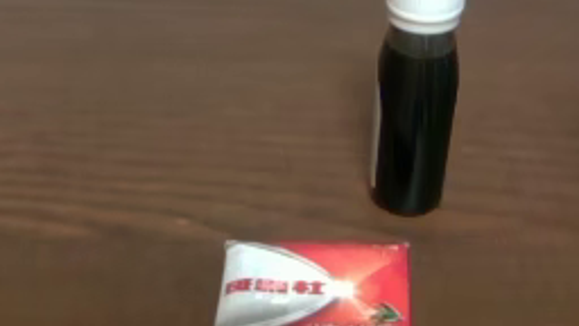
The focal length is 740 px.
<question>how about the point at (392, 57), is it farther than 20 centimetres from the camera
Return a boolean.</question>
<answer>True</answer>
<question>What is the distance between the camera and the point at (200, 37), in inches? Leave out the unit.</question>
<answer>18.1</answer>
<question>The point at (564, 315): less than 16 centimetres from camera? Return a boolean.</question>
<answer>False</answer>
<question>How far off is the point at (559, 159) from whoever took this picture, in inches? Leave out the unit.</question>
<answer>14.6</answer>
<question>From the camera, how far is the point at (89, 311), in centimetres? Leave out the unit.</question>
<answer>30.4</answer>
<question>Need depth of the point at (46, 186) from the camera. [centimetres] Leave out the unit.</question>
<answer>35.9</answer>
